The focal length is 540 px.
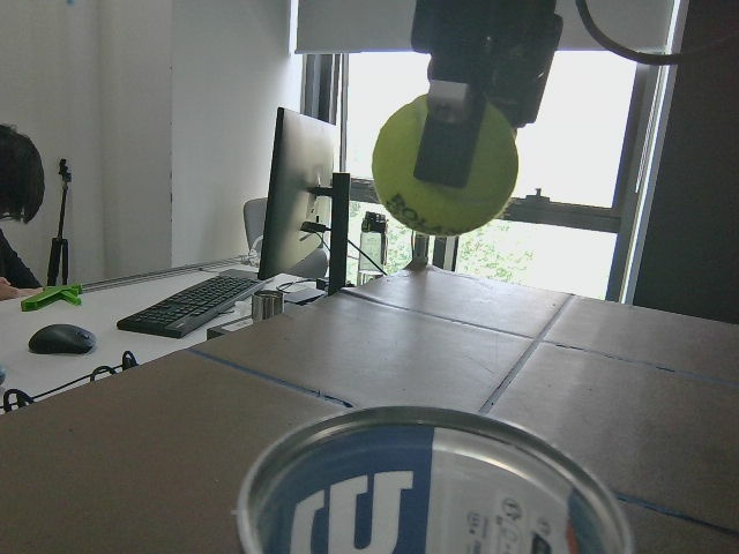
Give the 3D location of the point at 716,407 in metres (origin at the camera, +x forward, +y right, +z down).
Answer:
(0.693, 0.449, 0.166)

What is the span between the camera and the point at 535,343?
89.1 centimetres

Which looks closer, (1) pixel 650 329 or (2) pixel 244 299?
(1) pixel 650 329

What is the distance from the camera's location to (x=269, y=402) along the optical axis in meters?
0.610

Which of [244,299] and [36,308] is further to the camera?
[244,299]

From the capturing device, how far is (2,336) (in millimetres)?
985

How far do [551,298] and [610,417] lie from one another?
582 mm

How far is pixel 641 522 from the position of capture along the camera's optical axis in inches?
17.80

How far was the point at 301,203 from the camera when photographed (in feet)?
3.772

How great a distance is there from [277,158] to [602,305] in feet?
2.492

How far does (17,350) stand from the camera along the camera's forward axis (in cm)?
92.8

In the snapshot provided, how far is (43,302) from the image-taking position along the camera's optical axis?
1.159 meters

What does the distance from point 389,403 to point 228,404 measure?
0.604ft

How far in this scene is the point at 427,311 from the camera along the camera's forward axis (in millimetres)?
1020

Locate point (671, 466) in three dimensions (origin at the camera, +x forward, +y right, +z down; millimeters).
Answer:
(544, 306, 190)

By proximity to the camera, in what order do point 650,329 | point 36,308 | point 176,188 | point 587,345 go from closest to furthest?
point 587,345
point 650,329
point 36,308
point 176,188

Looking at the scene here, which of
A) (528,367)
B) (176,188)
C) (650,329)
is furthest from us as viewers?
(176,188)

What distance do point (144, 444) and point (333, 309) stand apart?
1.652 ft

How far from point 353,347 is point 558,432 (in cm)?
31.5

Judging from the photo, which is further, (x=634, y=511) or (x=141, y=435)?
(x=141, y=435)

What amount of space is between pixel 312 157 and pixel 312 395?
26.72 inches

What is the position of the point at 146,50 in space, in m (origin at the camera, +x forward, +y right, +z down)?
(2.177, -0.909, -0.935)

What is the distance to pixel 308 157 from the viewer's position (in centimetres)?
114.8
